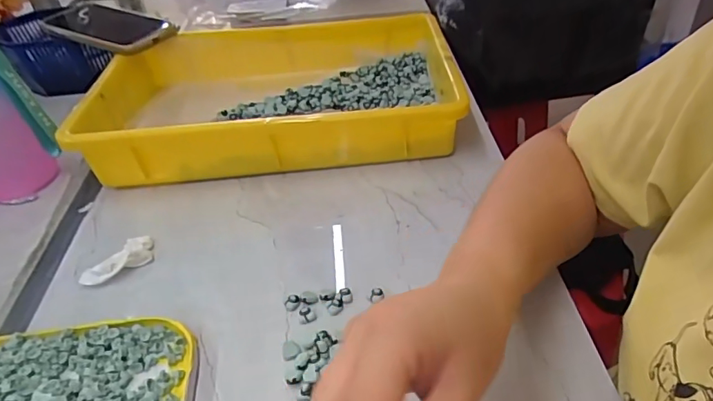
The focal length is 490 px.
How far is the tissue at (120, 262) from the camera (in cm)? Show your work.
Edges: (78, 280), (154, 245)
Real size ≈ 6.8 cm
Size in pixels = √((154 - 78)² + (280 - 245)²) = 84 px
Depth = focal length · real size / size in pixels = 490 · 6.8 / 84 = 39.7 cm
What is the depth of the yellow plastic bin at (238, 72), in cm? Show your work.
Edges: (57, 134), (469, 93)
Real size ≈ 45.2 cm
Size in pixels = √((469 - 57)² + (134 - 93)²) = 414 px
Depth = focal length · real size / size in pixels = 490 · 45.2 / 414 = 53.5 cm
